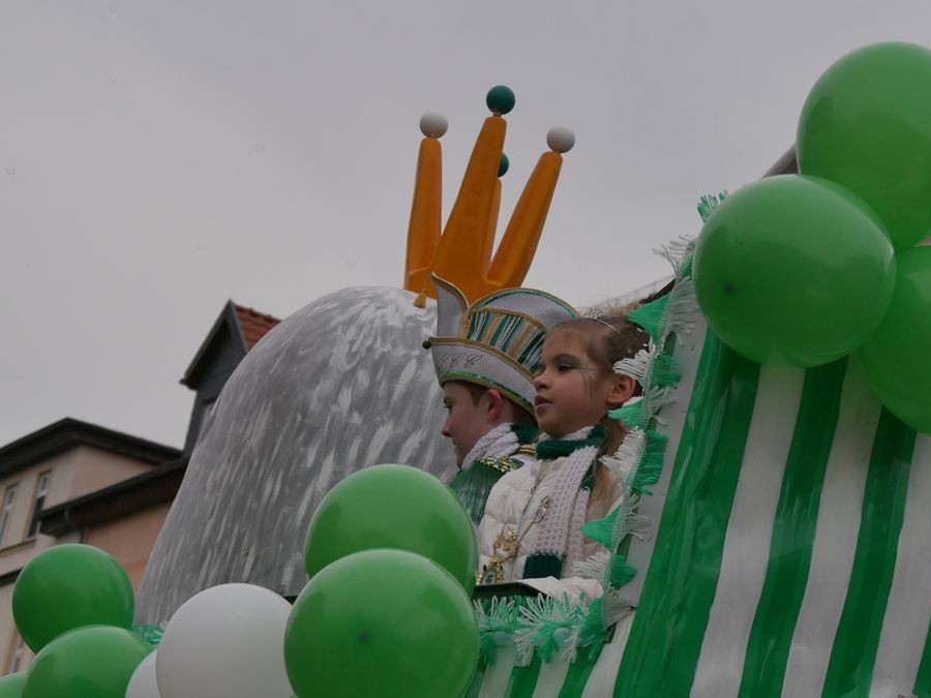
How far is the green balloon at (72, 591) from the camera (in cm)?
460.9
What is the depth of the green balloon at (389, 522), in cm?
352.0
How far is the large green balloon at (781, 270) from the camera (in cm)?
301.6
